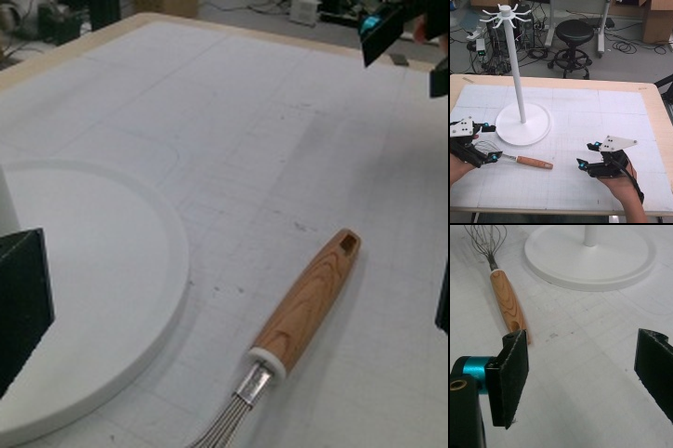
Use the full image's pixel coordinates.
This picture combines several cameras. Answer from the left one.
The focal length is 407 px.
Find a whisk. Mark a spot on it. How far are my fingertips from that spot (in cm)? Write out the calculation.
Where the fingertips would meet: pixel (238, 250), depth ≈ 11.4 cm
Whisk: pixel (294, 321), depth ≈ 19.9 cm
Forward = object depth − fingertip depth = 19.9 − 11.4 = 8.5 cm
Right of the fingertips ≈ 3.5 cm
Down from the fingertips ≈ 4.0 cm
Total distance = √(forward² + right² + down²) = √(8.5² + 3.5² + 4.0²) = 10.0 cm
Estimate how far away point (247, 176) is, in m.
0.33
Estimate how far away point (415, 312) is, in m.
0.23
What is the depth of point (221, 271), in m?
0.25
